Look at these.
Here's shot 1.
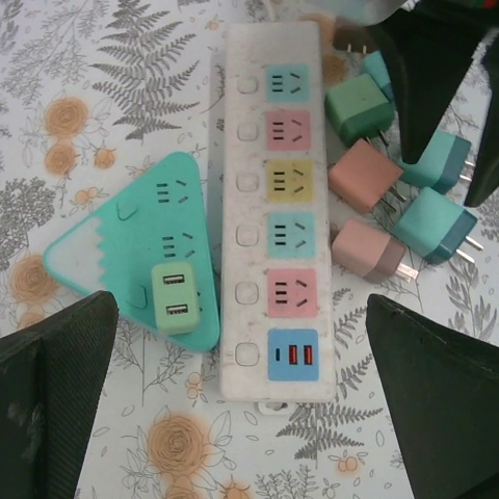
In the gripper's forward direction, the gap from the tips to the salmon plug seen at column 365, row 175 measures one hundred fifty-nine millimetres.
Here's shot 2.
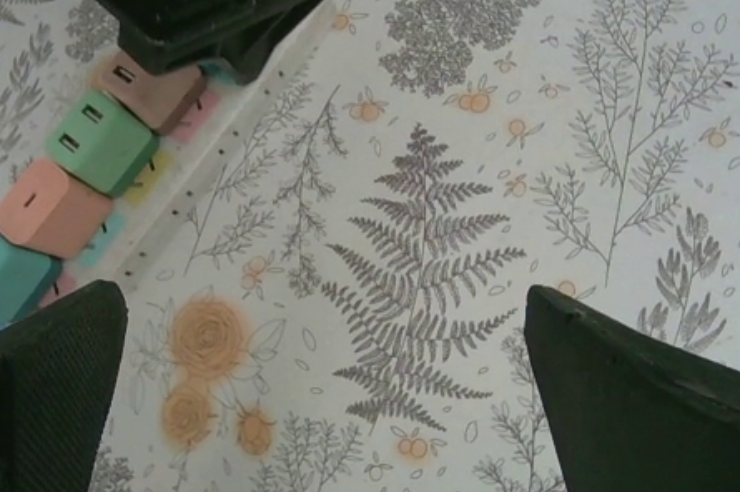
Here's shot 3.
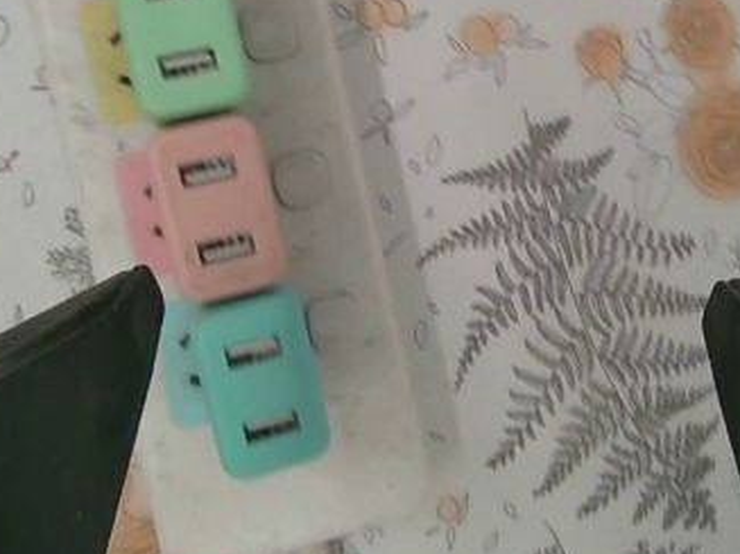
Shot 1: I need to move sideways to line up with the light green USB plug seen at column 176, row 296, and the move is thirty-seven millimetres left.
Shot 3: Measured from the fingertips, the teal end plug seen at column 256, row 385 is seventy-two millimetres away.
